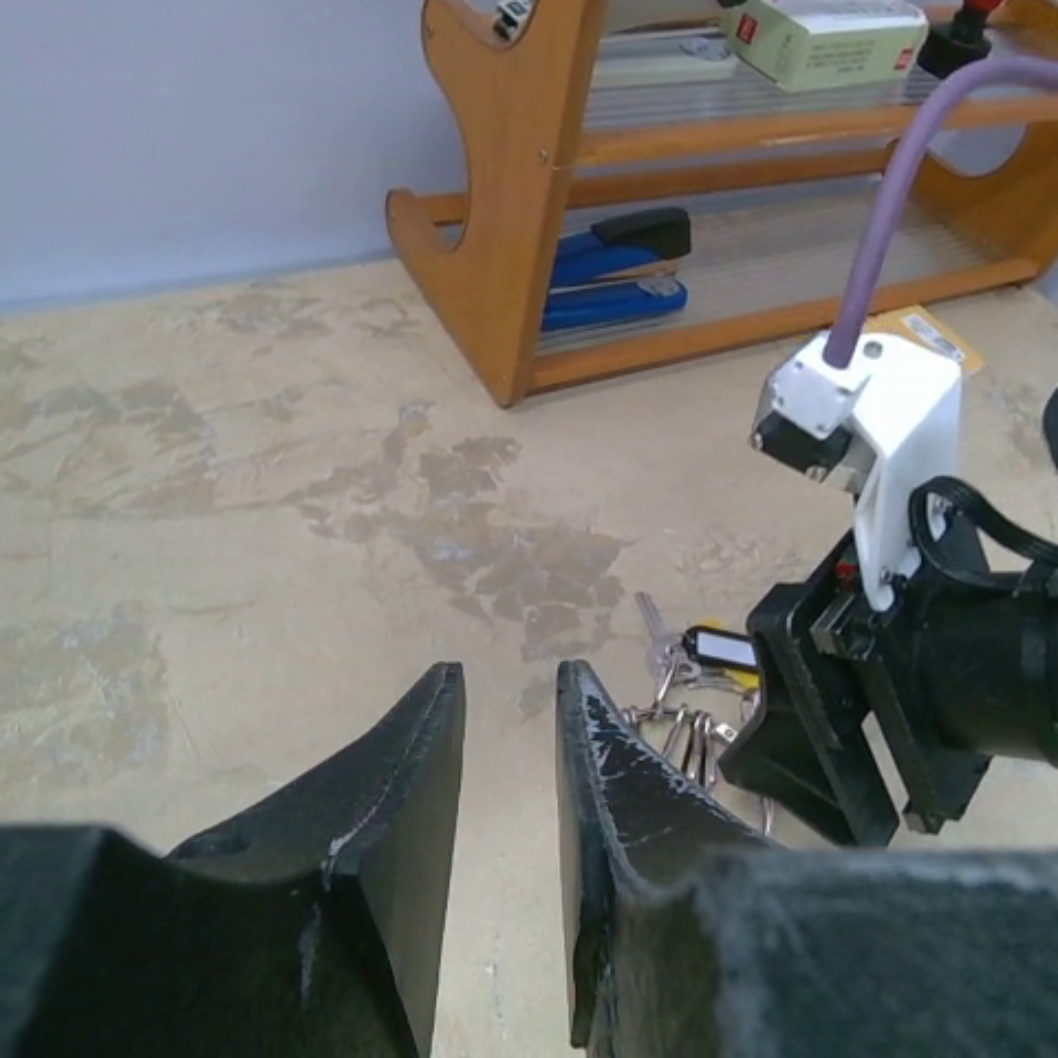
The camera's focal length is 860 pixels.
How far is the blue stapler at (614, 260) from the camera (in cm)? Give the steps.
Actual size ≈ 6.3 cm
Endpoints: (608, 219), (623, 320)
Size in the image = sqrt((623 - 608)^2 + (320 - 219)^2) = 102 px
Distance = focal length * actual size / size in the image = 860 * 6.3 / 102 = 53.1 cm
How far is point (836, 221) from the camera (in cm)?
71.7
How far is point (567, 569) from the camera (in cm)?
43.7
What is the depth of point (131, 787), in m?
0.331
